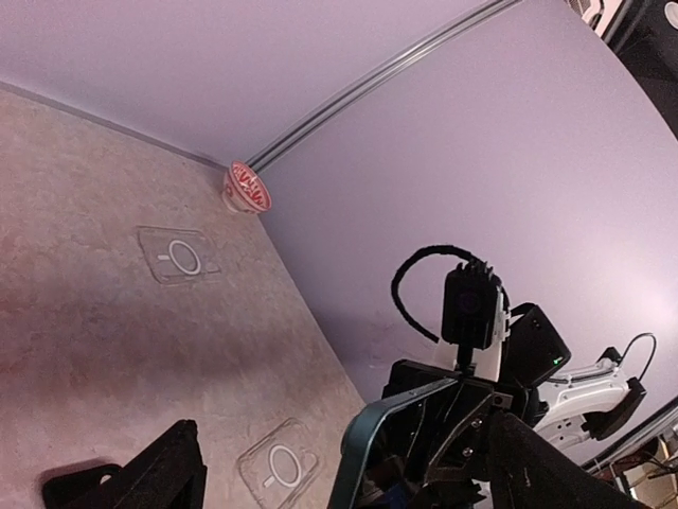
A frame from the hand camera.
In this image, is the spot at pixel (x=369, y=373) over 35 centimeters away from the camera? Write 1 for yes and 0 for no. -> 1
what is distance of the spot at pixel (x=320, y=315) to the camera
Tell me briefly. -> Roughly 81.9 centimeters.
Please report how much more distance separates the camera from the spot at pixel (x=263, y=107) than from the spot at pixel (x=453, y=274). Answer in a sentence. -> My estimate is 47.9 centimeters.
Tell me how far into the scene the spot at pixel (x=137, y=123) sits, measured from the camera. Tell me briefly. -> 53.0 centimeters.
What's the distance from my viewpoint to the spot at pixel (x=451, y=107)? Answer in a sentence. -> Its depth is about 75.5 centimeters.
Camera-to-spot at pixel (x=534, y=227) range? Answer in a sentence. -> The depth is 69.6 centimeters.
